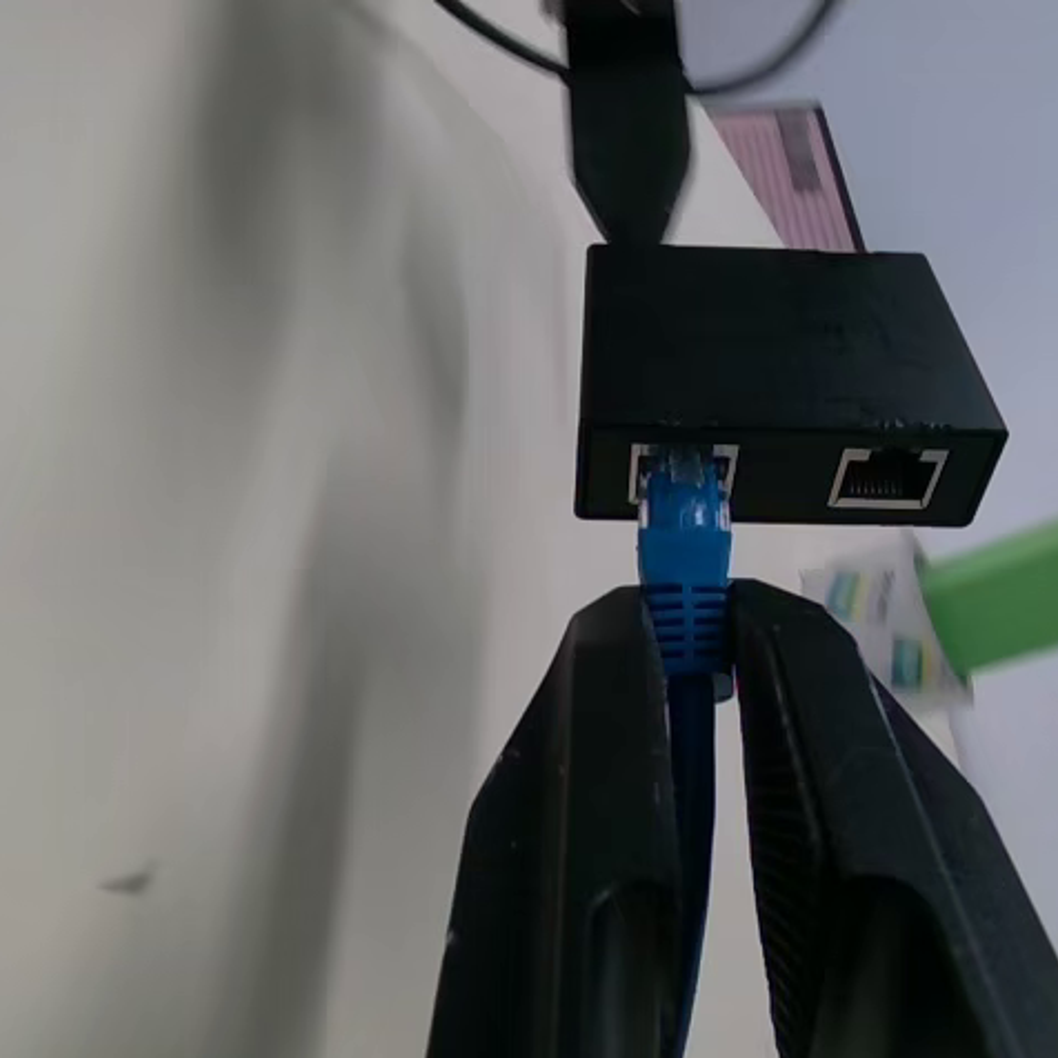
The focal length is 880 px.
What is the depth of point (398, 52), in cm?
27.5
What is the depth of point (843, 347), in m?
0.125
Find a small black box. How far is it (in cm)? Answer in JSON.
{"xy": [821, 367], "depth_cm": 12.2}
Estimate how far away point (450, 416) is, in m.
0.228
